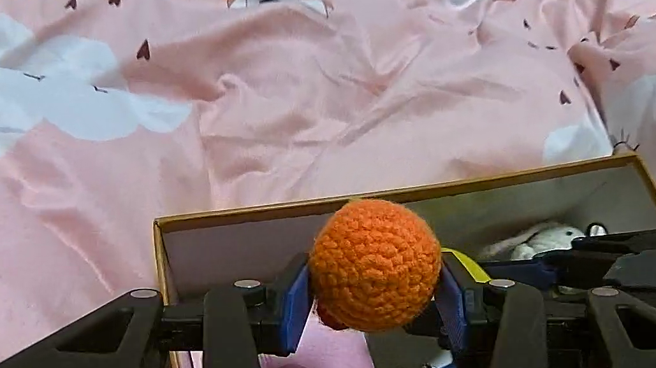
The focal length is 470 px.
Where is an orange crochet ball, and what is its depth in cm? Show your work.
Pixel: (373, 267)
Opposite edges: (308, 265), (440, 265)
Apparent span = 440 - 308 = 132 px
True span ~ 3.6 cm
Distance = focal length * true span / apparent span = 470 * 3.6 / 132 = 12.8 cm
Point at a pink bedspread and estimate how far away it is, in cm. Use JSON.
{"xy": [310, 13], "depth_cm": 36.1}
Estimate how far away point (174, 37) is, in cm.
30.8
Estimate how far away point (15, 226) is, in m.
0.158
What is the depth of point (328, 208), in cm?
20.5
